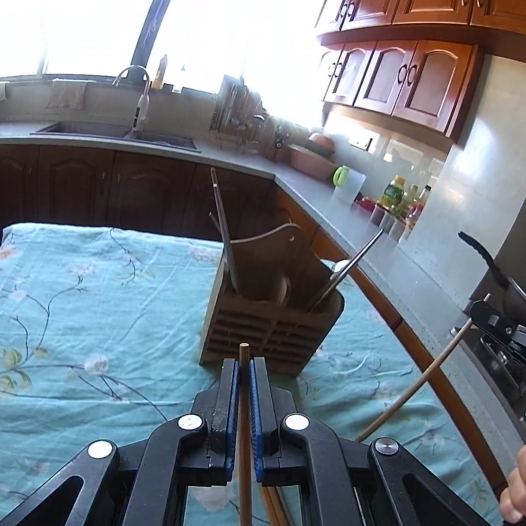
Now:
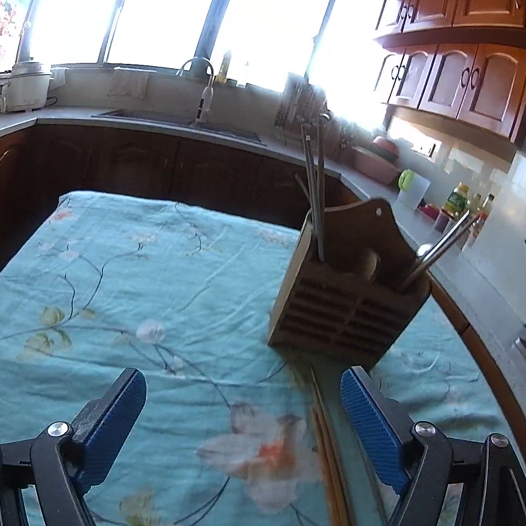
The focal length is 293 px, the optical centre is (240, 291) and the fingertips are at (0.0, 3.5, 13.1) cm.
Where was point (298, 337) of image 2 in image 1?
[225, 356]
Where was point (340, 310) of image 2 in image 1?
[258, 332]
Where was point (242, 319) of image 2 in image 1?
[175, 342]
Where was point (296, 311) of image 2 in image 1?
[219, 335]
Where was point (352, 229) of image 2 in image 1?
[267, 254]
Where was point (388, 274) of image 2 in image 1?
[302, 296]
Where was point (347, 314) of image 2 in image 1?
[265, 335]
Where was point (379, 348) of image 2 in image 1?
[301, 359]
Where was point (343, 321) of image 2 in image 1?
[262, 340]
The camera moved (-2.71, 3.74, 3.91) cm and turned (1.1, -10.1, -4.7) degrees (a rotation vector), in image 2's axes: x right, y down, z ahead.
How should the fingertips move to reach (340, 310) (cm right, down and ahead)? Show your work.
Same point in image 1: (258, 332)
Lens distortion: too large to triangulate
Estimated depth ≈ 28.8 cm
Right of the camera ≈ 10.2 cm
Down from the camera ≈ 2.0 cm
Offset = (right, down, depth) - fingertips = (10.2, 2.0, 28.8) - (0.0, 3.5, 13.1) = (10.2, -1.5, 15.7) cm
If I closed now, would that point be between the fingertips? no
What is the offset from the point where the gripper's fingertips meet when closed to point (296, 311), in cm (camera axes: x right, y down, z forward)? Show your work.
Same point in image 1: (219, 335)
Lens distortion: small
With the camera's turn undone = (219, 335) rotated by (-1.1, 10.1, 4.7) degrees = (267, 341)
Parallax in y = 341 - 311 = 30 px
Pixels from centre = 341 - 291 = 50 px
Depth = (focal length * move down - pixels from centre * move ahead) / parallax = (293 * 3.74 - 50 * 3.91) / 30 = (1095.82 - 195.5) / 30 = 900.32 / 30 = 30.0 cm
Right of the camera = (x - centre x) * depth / focal length = (296 - 240) * 30.0 / 293 = 5.7 cm
Down from the camera = (y - centre y) * depth / focal length = (311 - 291) * 30.0 / 293 = 2.0 cm
Offset = (right, down, depth) - fingertips = (5.7, 2.0, 30.0) - (0.0, 3.5, 13.1) = (5.7, -1.5, 16.9) cm
If I closed now, would that point be between the fingertips? no
